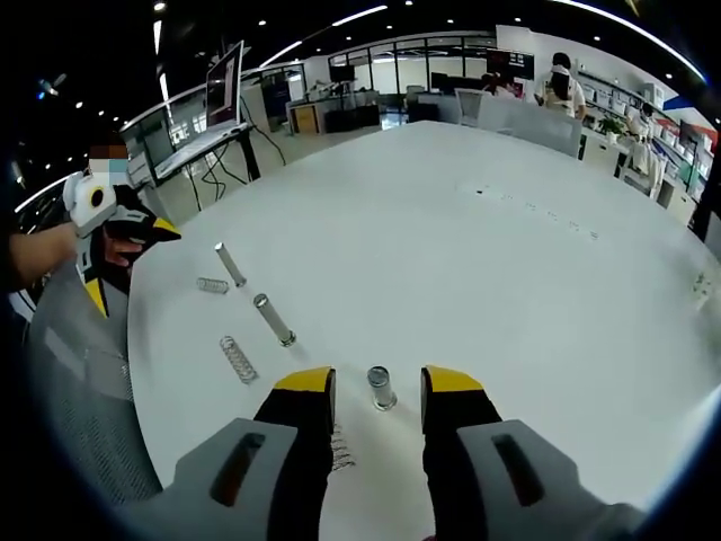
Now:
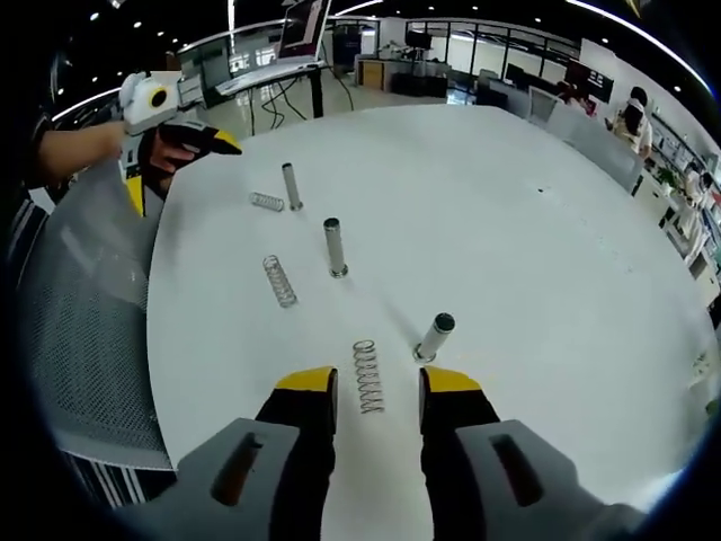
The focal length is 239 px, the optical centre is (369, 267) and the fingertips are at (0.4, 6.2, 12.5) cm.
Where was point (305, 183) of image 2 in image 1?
[247, 255]
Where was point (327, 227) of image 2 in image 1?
[257, 304]
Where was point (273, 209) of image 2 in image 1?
[218, 292]
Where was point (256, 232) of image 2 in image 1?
[209, 317]
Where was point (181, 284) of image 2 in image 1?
[158, 379]
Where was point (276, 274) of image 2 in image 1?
[234, 353]
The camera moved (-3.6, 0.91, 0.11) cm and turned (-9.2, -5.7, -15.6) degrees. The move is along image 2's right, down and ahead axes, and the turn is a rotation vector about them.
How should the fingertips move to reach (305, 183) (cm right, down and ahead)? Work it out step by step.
In image 1: (247, 255)
Lens distortion: too large to triangulate
Estimated depth: about 30.8 cm
Right of the camera: about -8.7 cm
Down from the camera: about -11.6 cm
Offset = (right, down, depth) - fingertips = (-8.7, -11.6, 30.8) - (0.4, 6.2, 12.5) = (-9.1, -17.8, 18.3) cm
Between the fingers? no
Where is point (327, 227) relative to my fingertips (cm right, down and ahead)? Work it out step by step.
In image 1: (257, 304)
Lens distortion: too large to triangulate
Estimated depth: about 16.8 cm
Right of the camera = (x - centre x) * depth / focal length = (327 - 369) * 16.8 / 239 = -3.0 cm
Down from the camera = (y - centre y) * depth / focal length = (227 - 267) * 16.8 / 239 = -2.8 cm
Offset = (right, down, depth) - fingertips = (-3.0, -2.8, 16.8) - (0.4, 6.2, 12.5) = (-3.4, -9.0, 4.3) cm
Between the fingers? no
